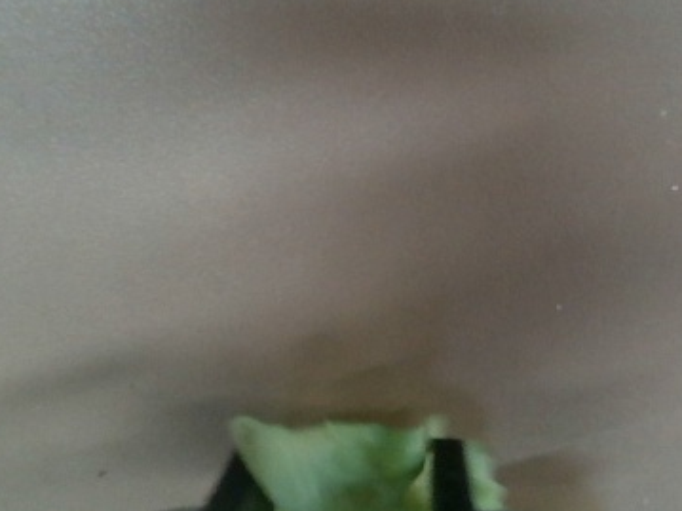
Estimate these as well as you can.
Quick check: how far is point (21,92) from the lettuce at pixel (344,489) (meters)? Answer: About 0.100 meters apart.
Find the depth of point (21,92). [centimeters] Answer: The camera is 14.6 centimeters from point (21,92).
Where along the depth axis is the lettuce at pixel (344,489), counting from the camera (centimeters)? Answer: Somewhere near 14.7 centimeters.
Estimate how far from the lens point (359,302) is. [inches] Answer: Depth: 6.4 inches.
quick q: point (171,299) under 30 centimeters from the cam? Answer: Yes.
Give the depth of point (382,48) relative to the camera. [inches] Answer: It's roughly 5.5 inches from the lens.
